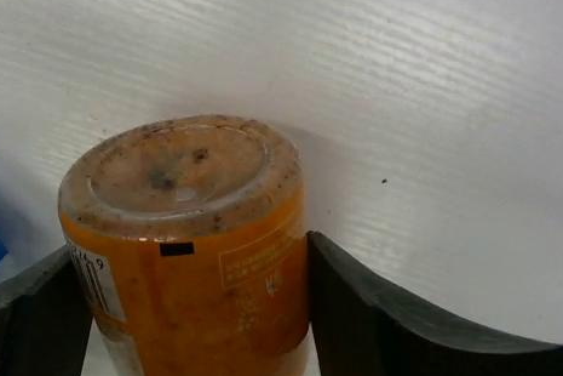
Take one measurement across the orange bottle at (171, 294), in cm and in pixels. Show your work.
Actual size ≈ 6.0 cm
Endpoints: (87, 299), (307, 288)
Size in the image = sqrt((307 - 87)^2 + (299 - 288)^2) = 220 px
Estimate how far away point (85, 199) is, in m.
0.12
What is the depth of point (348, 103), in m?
0.16
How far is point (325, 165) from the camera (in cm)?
17.1
